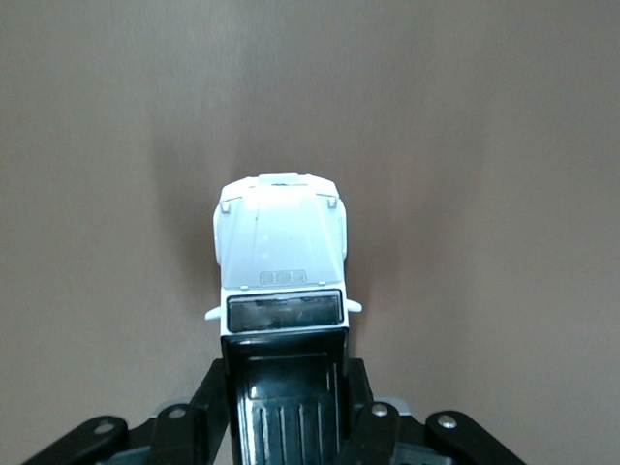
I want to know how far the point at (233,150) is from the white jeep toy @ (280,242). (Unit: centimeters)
Around 4.9cm
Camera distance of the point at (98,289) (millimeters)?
Around 159mm
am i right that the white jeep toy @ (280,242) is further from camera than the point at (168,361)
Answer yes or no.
No
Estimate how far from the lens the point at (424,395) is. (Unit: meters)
Around 0.183m
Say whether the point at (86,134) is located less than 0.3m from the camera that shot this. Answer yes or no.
Yes
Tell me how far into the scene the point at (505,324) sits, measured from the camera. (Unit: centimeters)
Around 18.0cm
